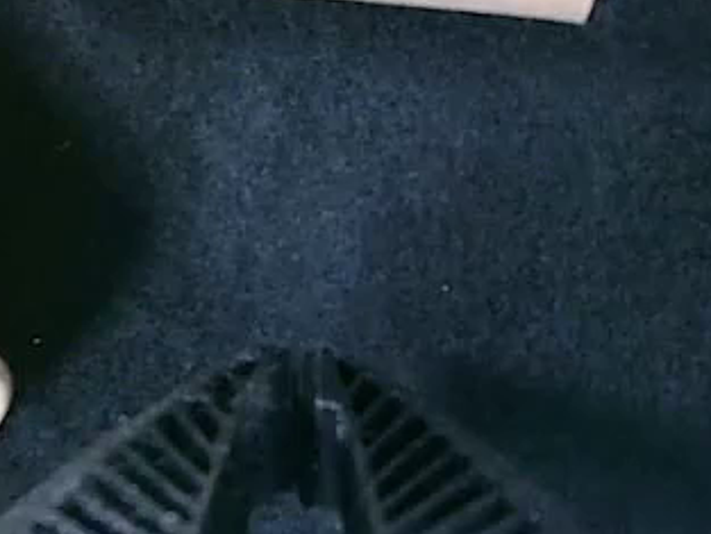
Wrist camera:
Let me check the distance from the surface at [457, 92] to the surface at [137, 439]. Answer: Around 82 millimeters, point to point.
Estimate the camera's range to the surface at [137, 439]. Answer: Maybe 111 millimeters.
The surface at [201, 96] is how far from the camera? Answer: About 178 millimeters from the camera.
